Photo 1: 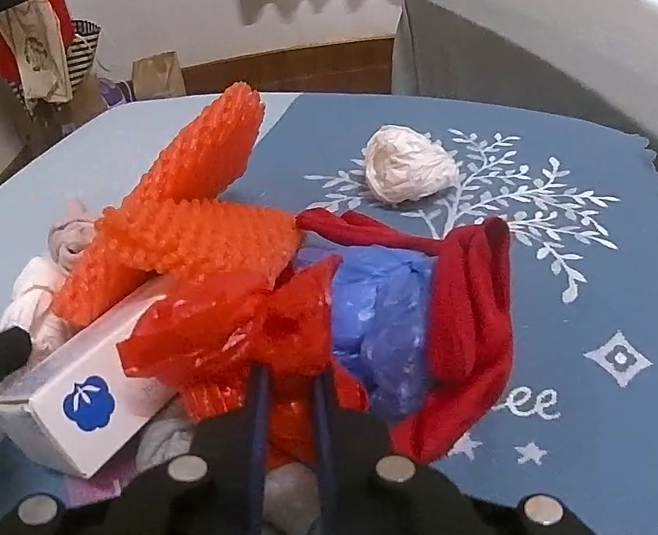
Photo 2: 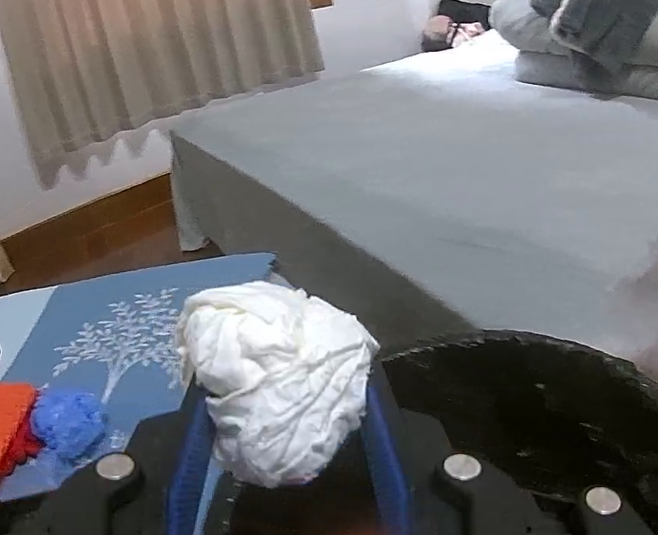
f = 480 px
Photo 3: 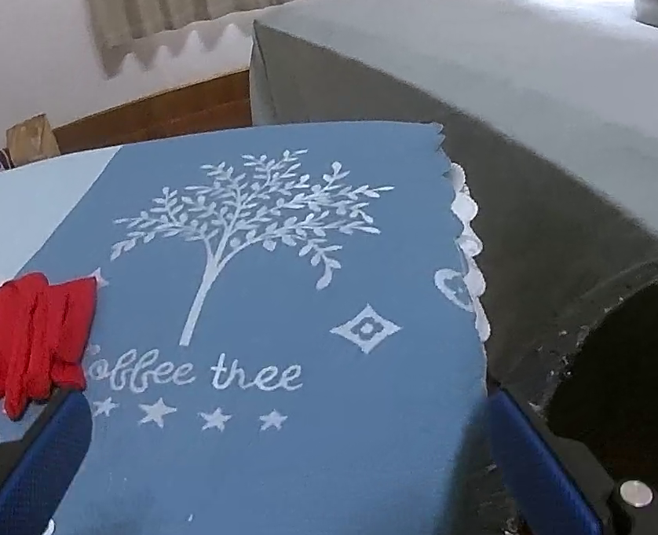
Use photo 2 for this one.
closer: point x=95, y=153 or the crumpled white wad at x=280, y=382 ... The crumpled white wad at x=280, y=382
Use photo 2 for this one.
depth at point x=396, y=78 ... 1714 millimeters
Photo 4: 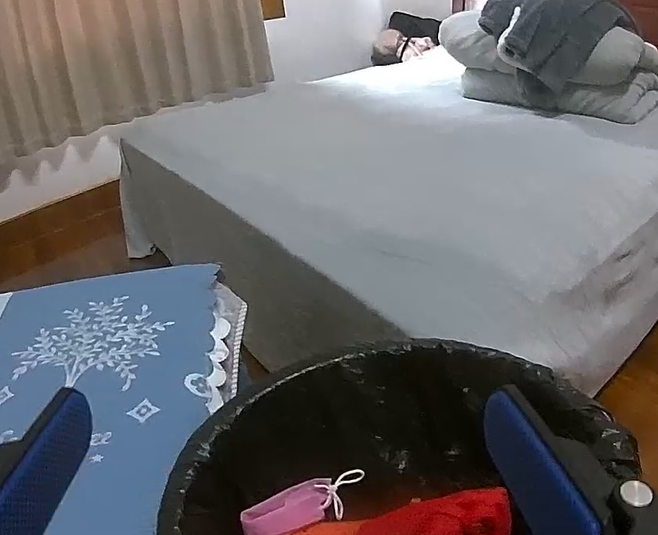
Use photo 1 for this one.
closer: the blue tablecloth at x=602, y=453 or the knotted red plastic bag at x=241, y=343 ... The knotted red plastic bag
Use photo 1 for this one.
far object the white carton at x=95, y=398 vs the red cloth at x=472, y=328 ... The red cloth
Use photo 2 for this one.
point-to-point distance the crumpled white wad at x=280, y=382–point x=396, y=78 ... 1790 millimeters
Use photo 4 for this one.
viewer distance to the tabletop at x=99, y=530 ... 294 millimeters
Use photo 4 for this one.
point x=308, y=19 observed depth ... 2500 millimeters
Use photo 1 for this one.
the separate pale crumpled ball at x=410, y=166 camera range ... 273 millimeters
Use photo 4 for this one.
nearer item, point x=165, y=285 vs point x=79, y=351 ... Point x=79, y=351
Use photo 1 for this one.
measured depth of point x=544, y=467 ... 156 millimeters
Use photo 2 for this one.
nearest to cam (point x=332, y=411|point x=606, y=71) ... Point x=332, y=411
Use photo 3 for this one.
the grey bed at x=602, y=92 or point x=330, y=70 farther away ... Point x=330, y=70
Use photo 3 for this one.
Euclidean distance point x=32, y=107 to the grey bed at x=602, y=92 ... 2116 millimeters
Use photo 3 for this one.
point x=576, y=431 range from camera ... 188 millimeters
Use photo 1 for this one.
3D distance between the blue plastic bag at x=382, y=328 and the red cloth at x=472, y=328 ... 33 millimeters
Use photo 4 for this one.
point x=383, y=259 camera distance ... 692 millimeters
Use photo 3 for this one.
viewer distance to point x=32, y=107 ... 1753 millimeters
